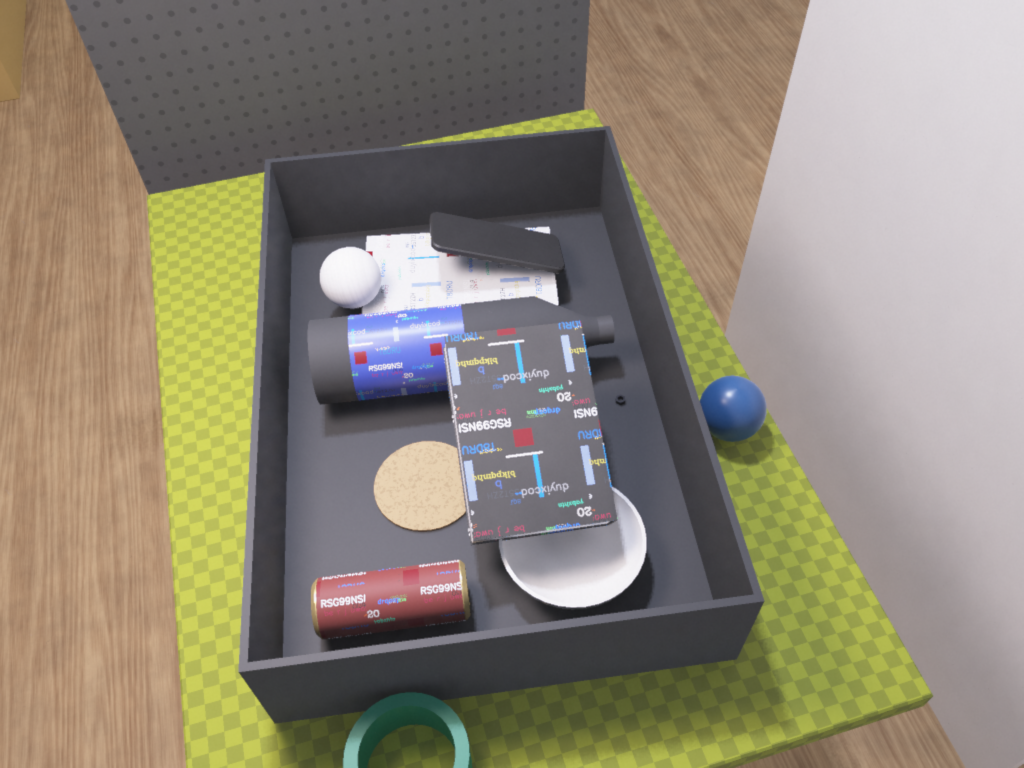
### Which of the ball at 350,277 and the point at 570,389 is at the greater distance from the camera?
the ball at 350,277

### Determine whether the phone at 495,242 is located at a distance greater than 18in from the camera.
yes

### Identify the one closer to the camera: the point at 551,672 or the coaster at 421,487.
the point at 551,672

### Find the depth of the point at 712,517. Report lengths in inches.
about 31in

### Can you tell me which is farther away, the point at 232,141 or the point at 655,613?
the point at 232,141

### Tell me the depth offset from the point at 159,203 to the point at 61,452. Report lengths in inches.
about 21in

